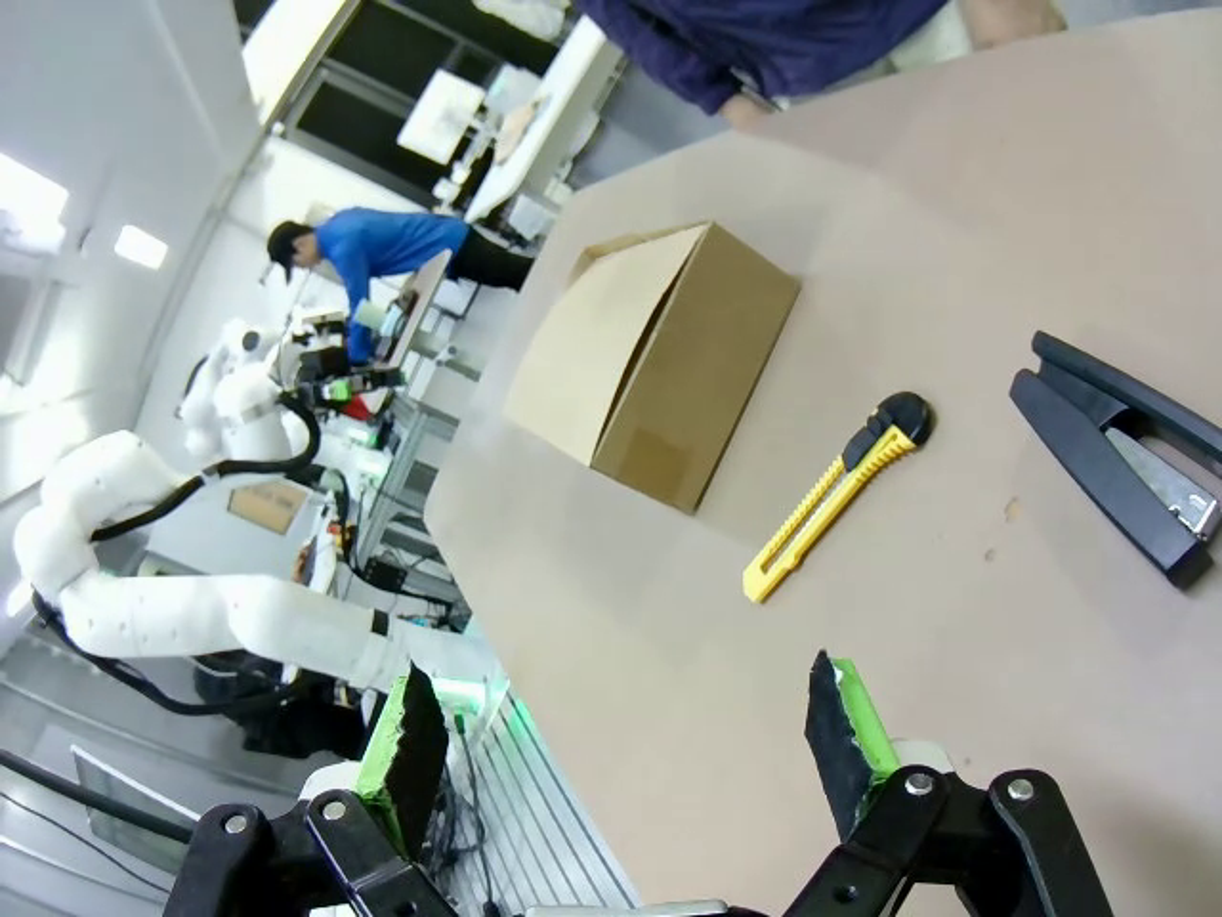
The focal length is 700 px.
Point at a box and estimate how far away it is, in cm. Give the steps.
Pixel: (638, 371)
Endpoints: (592, 467), (713, 225)
Span in the image = √((713 − 592)² + (467 − 225)²) = 271 px
Actual span ≈ 18.2 cm
Distance = focal length × actual span ÷ span in the image = 700 × 18.2 ÷ 271 = 47.0 cm
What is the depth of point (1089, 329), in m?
0.26
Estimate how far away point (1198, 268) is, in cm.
21.5
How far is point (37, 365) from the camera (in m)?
2.52
